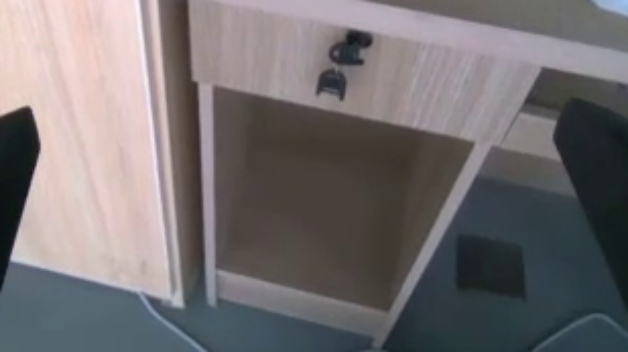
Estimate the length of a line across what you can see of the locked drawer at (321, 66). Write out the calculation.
True span ≈ 29.2 cm
Edge pixels: (192, 42), (519, 105)
Span in the image = √((519 − 192)² + (105 − 42)²) = 333 px
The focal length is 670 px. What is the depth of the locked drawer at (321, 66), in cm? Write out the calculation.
Depth = focal length × true span / span in the image = 670 × 29.2 / 333 = 58.8 cm
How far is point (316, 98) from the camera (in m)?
0.620
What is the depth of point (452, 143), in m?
0.746
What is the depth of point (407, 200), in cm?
100.0
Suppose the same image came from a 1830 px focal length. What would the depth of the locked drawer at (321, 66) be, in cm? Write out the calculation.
Depth = focal length × true span / span in the image = 1830 × 29.2 / 333 = 160.5 cm
